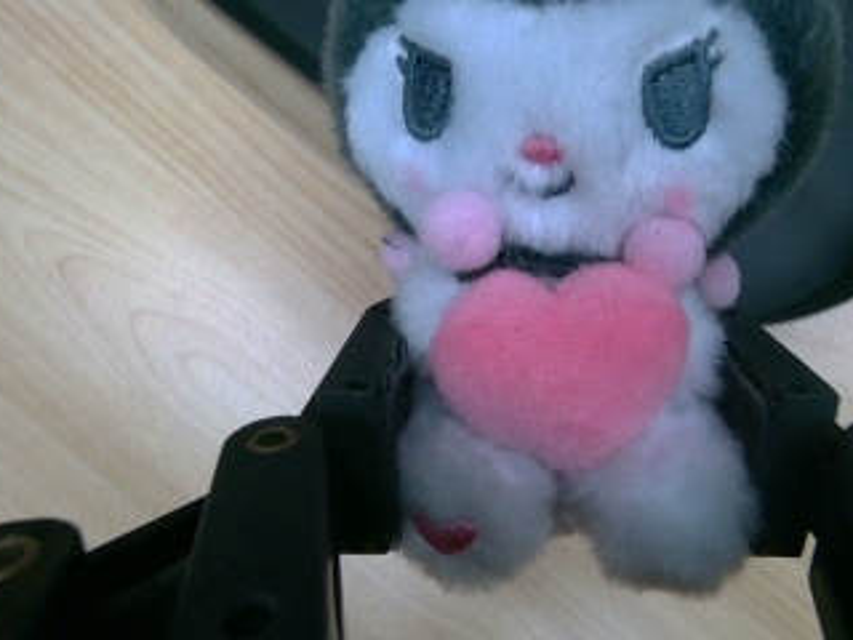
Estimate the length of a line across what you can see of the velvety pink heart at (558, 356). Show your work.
Actual size ≈ 2.4 cm
Opposite edges: (516, 446), (602, 265)
Size in the image = √((602 - 516)² + (446 - 265)²) = 200 px
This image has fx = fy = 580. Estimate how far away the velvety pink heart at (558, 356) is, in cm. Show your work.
Distance = focal length · actual size / size in the image = 580 · 2.4 / 200 = 7.0 cm
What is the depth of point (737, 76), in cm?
6.3
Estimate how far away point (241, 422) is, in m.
0.185
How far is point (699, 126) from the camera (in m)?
0.064
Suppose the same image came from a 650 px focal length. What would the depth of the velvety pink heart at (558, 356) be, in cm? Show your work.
Distance = focal length · actual size / size in the image = 650 · 2.4 / 200 = 7.8 cm
